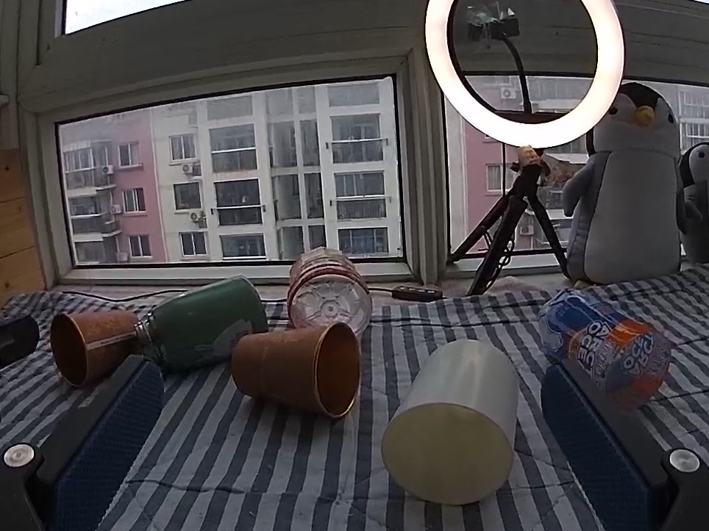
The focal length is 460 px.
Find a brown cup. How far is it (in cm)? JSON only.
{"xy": [309, 367], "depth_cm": 30.5}
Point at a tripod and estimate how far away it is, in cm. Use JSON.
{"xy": [509, 208], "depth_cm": 55.7}
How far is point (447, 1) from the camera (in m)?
0.511
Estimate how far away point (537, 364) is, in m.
0.373
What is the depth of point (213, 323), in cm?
40.9
